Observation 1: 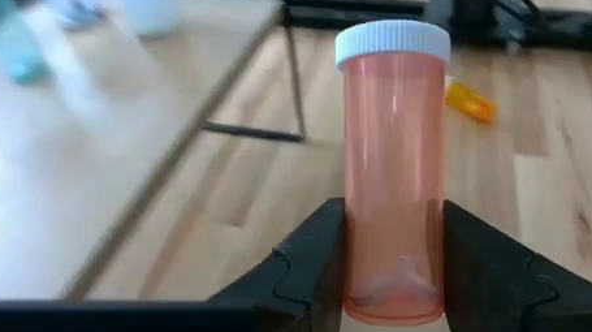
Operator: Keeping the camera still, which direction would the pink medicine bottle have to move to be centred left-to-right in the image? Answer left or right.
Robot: left
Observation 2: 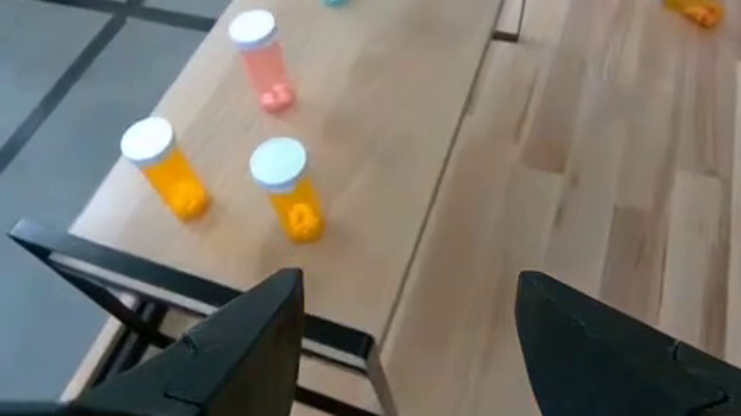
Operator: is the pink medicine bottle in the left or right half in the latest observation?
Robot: left
